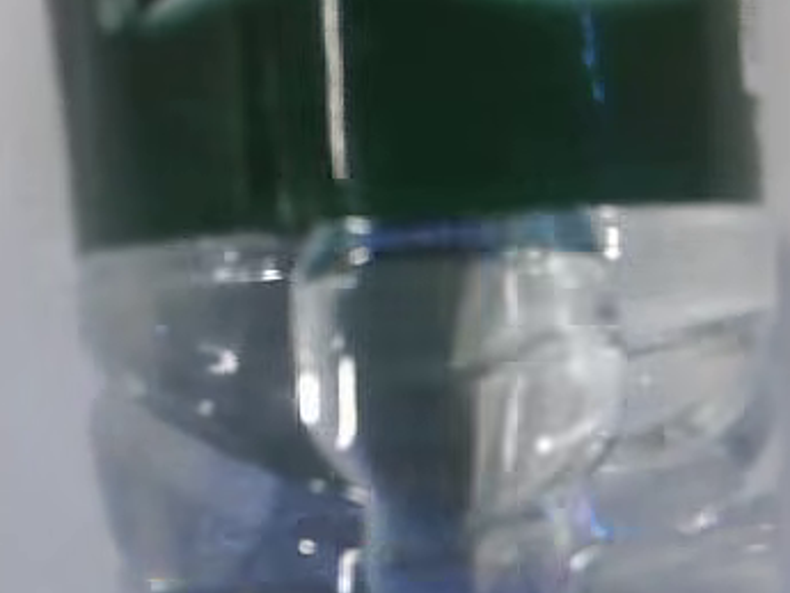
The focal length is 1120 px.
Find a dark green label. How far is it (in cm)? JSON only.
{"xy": [289, 56], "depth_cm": 12.0}
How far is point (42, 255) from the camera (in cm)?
12.8
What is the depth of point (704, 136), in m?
0.131
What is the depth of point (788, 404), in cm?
13.6
